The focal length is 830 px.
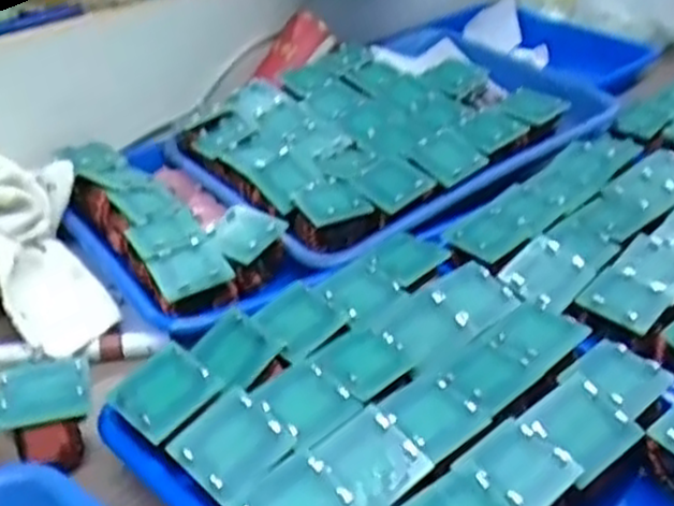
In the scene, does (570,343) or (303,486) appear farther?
(570,343)

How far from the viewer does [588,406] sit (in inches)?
16.94

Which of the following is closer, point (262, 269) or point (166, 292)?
point (166, 292)

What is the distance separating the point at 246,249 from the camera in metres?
0.559

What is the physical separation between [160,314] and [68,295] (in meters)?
0.068

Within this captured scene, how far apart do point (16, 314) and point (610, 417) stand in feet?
1.166

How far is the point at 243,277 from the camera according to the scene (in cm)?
57.5

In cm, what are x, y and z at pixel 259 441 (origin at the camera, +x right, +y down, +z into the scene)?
(-3.8, 9.1, 40.3)

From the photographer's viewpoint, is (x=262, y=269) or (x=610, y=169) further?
(x=610, y=169)

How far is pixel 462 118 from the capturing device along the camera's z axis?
0.680 m

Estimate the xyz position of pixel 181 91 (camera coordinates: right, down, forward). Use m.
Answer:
(-0.150, -0.156, 0.802)

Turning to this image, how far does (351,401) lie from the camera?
432 millimetres

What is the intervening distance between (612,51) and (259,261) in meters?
0.818

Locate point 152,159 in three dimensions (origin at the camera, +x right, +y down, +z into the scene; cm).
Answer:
(-16.4, -8.3, 74.1)

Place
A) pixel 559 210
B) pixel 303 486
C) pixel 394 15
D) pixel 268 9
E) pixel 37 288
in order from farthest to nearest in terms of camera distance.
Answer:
pixel 394 15 > pixel 268 9 > pixel 559 210 > pixel 37 288 > pixel 303 486

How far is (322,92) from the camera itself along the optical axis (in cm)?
75.3

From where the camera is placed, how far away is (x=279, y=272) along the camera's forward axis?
23.44 inches

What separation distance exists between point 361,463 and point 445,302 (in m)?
0.133

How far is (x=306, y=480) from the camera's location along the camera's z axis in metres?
0.380

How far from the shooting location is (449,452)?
0.406 metres

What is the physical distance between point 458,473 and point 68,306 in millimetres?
287

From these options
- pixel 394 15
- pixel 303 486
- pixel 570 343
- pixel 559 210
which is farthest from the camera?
pixel 394 15

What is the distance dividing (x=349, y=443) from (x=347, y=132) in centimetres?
35.7
